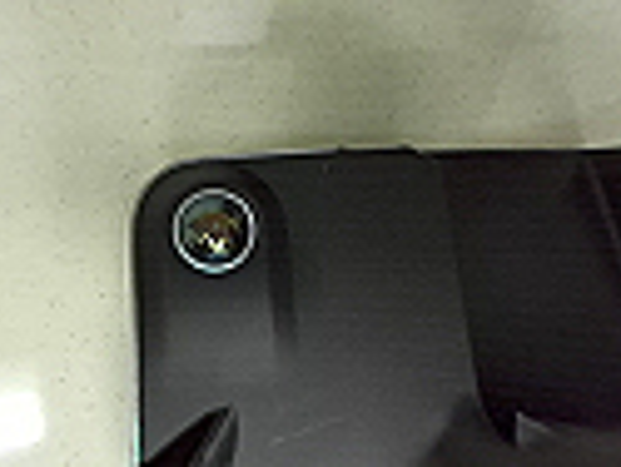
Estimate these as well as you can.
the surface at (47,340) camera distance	53 centimetres
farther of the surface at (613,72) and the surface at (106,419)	the surface at (613,72)
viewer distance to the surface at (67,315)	54 centimetres
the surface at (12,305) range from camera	53 centimetres
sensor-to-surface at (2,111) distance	55 centimetres
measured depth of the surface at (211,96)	60 centimetres
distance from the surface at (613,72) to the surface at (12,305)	95 centimetres
